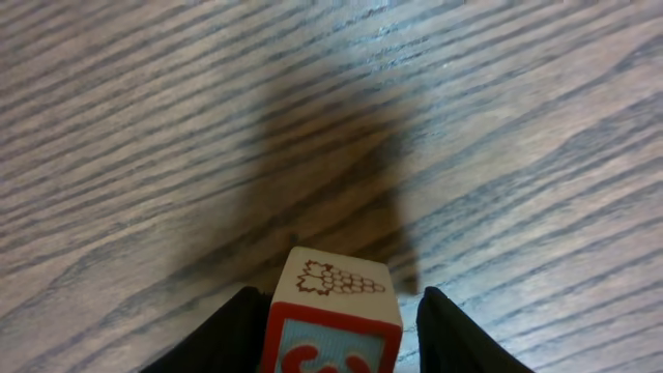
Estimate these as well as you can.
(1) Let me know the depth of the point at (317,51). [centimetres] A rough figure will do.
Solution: 9 cm
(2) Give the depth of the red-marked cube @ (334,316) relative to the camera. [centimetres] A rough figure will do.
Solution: 7 cm
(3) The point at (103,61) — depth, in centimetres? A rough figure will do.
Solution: 9 cm
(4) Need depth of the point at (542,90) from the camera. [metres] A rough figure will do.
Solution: 0.09 m
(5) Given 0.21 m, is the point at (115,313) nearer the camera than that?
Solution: Yes
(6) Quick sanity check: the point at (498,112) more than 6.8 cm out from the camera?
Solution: Yes
